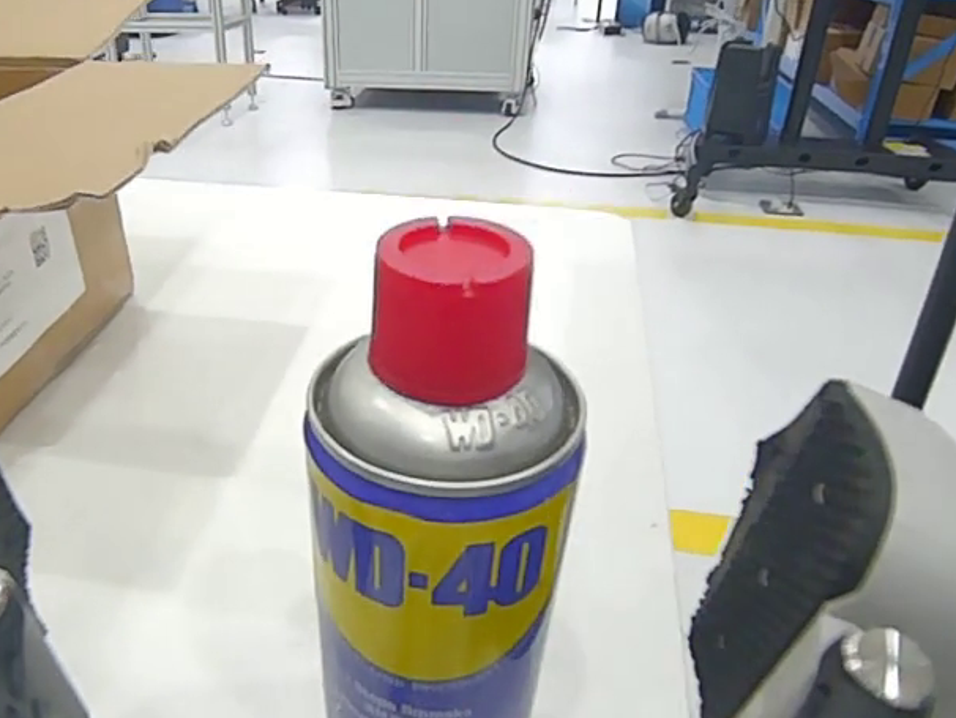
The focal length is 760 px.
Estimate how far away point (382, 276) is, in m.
0.152
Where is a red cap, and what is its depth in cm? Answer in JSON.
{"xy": [450, 324], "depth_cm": 14.8}
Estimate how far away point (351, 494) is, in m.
0.161
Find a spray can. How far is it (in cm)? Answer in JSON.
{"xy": [444, 433], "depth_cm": 15.5}
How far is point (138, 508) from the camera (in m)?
0.363
